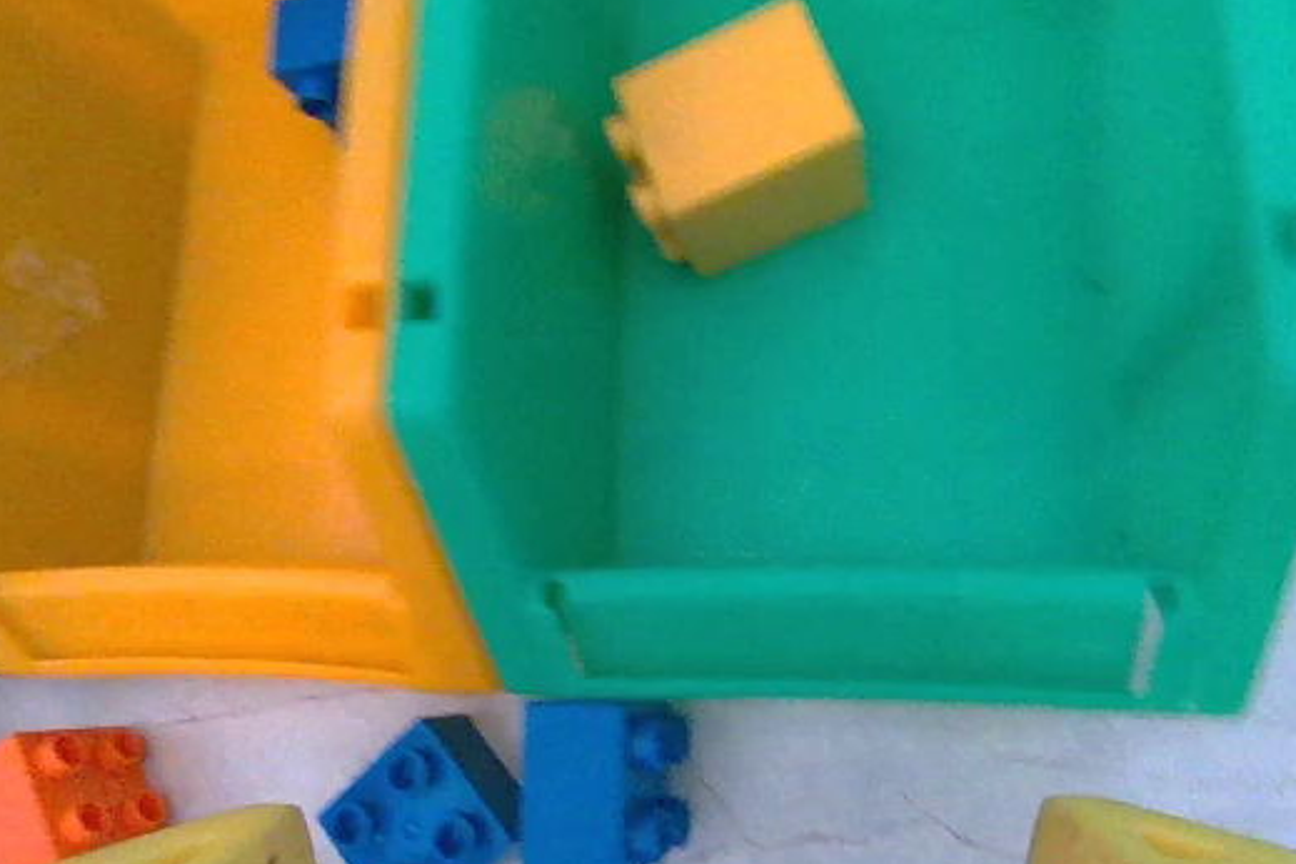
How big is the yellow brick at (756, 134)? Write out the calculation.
True size ≈ 4.4 cm
Endpoints: (630, 194), (844, 93)
Apparent size = √((844 - 630)² + (194 - 93)²) = 237 px
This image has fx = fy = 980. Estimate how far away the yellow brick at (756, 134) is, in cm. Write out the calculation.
Depth = focal length × true size / apparent size = 980 × 4.4 / 237 = 18.2 cm
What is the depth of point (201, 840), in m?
0.081
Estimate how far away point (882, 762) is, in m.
0.188
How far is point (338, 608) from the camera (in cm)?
17.6
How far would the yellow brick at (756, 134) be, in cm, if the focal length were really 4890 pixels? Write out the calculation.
Depth = focal length × true size / apparent size = 4890 × 4.4 / 237 = 90.8 cm
